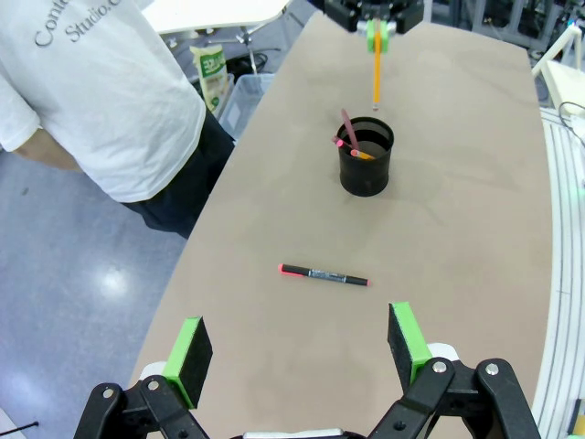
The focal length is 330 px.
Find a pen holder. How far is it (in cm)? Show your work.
Pixel: (364, 177)
Opposite edges: (359, 196), (369, 117)
Apparent span = √((369 − 359)² + (196 − 117)²) = 80 px
Physical span ≈ 12.6 cm
Depth = focal length × physical span / apparent span = 330 × 12.6 / 80 = 52.0 cm
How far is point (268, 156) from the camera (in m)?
0.599
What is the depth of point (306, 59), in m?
0.708
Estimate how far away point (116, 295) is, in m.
1.609
